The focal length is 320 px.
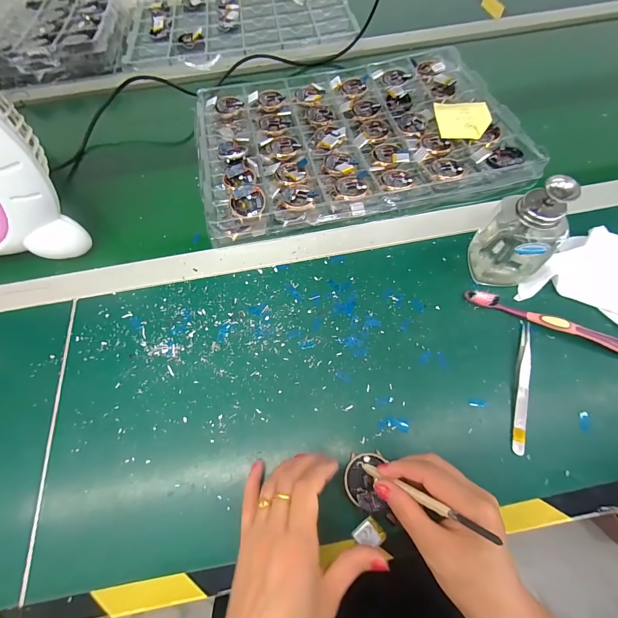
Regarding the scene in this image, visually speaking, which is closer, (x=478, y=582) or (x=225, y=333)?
(x=478, y=582)

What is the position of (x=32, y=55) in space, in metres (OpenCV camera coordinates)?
(-0.482, -0.443, 0.553)

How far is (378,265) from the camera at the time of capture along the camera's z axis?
38.1cm

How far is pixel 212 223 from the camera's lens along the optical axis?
368 millimetres

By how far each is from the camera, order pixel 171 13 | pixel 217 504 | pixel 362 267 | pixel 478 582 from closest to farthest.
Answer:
pixel 478 582 → pixel 217 504 → pixel 362 267 → pixel 171 13

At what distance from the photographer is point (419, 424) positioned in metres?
0.301

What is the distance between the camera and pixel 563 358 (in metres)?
0.318

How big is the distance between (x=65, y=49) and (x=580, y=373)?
0.913m

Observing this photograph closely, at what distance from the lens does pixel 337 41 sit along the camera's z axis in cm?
58.7

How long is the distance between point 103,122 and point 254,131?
344 millimetres

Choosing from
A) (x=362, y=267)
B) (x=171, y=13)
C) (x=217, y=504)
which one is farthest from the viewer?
(x=171, y=13)

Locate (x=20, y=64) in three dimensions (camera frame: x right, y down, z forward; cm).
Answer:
(-50.7, -43.0, 55.7)

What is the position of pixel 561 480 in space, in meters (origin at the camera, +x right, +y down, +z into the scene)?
(0.220, 0.148, 0.275)

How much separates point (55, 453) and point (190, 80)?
61.1 centimetres

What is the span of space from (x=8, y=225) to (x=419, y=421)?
48.6 centimetres

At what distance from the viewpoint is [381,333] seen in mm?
342

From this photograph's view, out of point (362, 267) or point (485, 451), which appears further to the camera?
point (362, 267)

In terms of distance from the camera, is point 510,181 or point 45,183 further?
point 510,181

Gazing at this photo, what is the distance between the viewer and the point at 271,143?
46.2 cm

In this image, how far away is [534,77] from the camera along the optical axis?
94.8 centimetres

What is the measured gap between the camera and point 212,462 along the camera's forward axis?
0.293 meters

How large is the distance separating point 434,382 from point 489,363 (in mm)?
60

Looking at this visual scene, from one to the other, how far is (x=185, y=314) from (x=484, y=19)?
2.642ft
